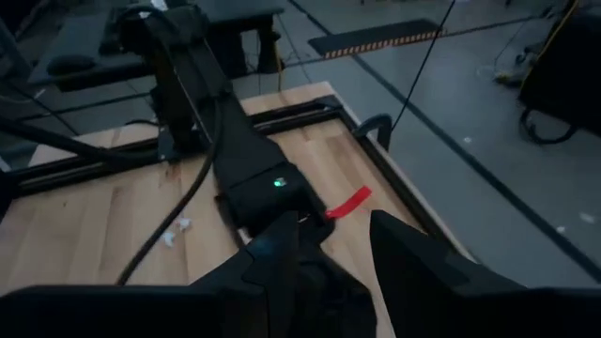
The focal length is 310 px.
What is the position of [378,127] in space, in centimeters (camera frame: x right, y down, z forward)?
(17.5, -9.8, 69.7)

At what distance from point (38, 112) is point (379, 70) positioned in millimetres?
2973

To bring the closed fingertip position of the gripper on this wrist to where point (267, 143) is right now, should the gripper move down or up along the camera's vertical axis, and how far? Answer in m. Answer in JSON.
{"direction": "up", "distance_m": 0.043}

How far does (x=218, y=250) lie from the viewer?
1.669 feet

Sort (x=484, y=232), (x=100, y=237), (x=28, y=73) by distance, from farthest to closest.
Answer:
(x=28, y=73)
(x=484, y=232)
(x=100, y=237)

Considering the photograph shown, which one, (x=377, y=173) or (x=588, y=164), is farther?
(x=588, y=164)

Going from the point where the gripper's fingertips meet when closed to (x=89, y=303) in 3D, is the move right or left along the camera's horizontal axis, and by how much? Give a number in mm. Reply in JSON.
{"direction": "left", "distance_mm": 36}

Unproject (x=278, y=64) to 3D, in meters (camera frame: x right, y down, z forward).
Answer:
(-0.211, -0.929, 2.668)

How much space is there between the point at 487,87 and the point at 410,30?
1.337 m

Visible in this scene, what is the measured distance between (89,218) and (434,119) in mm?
2131

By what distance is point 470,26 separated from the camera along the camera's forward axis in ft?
11.070

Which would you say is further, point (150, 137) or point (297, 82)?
point (297, 82)

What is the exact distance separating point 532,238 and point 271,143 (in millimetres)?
1650

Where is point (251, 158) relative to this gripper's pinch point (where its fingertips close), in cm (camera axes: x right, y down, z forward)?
(-5.6, -2.9, 16.2)

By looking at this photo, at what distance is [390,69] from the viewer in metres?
2.776

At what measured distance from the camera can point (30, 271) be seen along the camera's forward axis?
49.4 centimetres

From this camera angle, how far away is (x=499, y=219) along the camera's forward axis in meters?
1.526

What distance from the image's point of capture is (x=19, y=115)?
2.511 metres

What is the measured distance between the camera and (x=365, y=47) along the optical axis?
312.0 cm

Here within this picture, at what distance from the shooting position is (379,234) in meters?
0.092

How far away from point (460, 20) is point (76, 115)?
406.7 cm

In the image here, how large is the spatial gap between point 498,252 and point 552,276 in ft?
0.705

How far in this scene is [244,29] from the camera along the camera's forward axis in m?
0.973

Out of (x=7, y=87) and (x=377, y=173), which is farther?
(x=7, y=87)

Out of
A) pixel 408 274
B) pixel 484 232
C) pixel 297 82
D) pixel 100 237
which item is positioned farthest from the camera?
pixel 297 82

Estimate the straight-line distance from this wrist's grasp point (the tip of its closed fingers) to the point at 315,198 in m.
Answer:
0.172

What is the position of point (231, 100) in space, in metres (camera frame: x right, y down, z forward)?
(-0.068, -0.067, 0.294)
